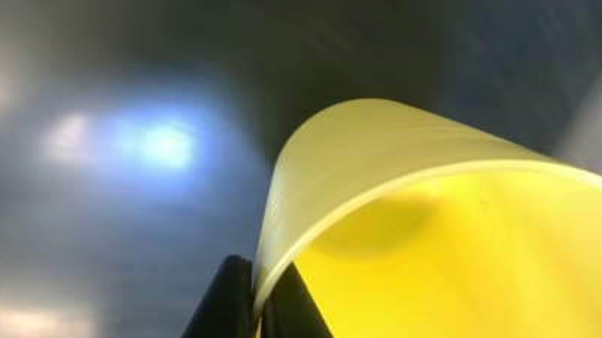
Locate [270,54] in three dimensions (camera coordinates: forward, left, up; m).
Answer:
(0.156, 0.010, 0.038)

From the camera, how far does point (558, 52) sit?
18.9 cm

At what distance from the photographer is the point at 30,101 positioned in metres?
0.139

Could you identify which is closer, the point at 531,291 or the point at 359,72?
the point at 531,291

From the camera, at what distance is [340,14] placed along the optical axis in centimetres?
15.8

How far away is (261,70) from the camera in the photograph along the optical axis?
0.517ft

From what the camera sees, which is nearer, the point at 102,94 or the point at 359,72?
the point at 102,94

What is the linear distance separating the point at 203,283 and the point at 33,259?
6.3 cm

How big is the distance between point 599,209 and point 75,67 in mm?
137

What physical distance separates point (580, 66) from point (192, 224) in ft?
0.510

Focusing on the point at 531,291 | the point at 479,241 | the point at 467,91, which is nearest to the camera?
the point at 531,291

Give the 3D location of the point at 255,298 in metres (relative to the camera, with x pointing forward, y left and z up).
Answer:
(0.079, 0.008, -0.021)

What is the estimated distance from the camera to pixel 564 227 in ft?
0.385

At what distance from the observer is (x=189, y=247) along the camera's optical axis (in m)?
0.177

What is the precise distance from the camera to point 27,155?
0.144 metres

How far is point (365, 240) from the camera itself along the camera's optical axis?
173mm

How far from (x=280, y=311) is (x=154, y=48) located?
3.94 inches

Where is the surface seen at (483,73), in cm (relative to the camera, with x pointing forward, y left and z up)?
(18.4, -6.5, 3.5)

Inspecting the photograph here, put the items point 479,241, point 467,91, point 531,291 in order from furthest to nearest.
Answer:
point 467,91
point 479,241
point 531,291

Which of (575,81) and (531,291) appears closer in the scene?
(531,291)

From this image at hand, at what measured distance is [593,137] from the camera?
21.1cm

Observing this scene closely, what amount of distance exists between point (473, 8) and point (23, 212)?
16.8cm
